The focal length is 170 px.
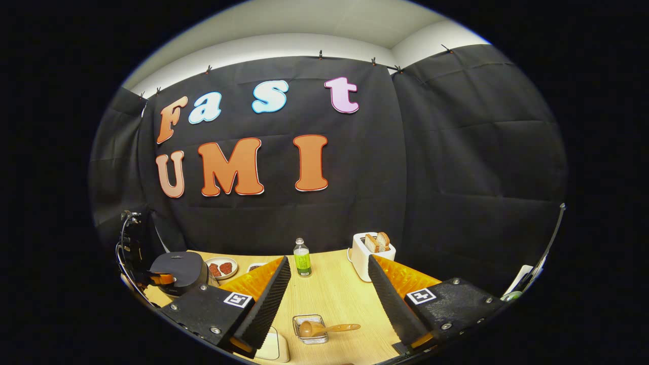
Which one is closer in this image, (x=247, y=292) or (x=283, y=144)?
(x=247, y=292)

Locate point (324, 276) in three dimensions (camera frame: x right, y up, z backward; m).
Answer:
(-0.005, -0.419, -0.574)

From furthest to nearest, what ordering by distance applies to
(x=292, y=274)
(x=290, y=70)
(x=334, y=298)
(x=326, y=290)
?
(x=290, y=70)
(x=292, y=274)
(x=326, y=290)
(x=334, y=298)

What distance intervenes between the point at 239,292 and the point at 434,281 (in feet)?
0.437

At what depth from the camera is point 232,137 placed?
0.693 metres

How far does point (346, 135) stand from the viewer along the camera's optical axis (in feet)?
2.701

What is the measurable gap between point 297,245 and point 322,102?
0.806 metres

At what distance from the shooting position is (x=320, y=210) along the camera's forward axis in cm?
83.8

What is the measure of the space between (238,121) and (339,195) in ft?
2.281

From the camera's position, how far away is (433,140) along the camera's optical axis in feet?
2.204

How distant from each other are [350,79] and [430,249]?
1212 millimetres

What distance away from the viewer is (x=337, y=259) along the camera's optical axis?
0.704 meters

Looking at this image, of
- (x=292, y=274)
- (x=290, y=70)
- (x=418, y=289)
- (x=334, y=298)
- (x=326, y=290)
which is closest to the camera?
(x=418, y=289)

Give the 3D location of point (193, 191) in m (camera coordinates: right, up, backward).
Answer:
(-0.726, -0.035, -0.671)

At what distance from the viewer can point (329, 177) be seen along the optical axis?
2.715ft

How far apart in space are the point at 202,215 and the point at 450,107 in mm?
1446

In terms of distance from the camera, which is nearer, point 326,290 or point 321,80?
point 326,290

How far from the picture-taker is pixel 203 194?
687 millimetres

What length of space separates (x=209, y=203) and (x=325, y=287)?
2.407 feet

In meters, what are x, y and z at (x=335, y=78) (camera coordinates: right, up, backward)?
(0.061, 0.720, -0.759)

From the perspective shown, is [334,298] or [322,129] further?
[322,129]

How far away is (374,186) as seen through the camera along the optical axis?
87.8 centimetres

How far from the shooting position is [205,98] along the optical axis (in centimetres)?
60.4
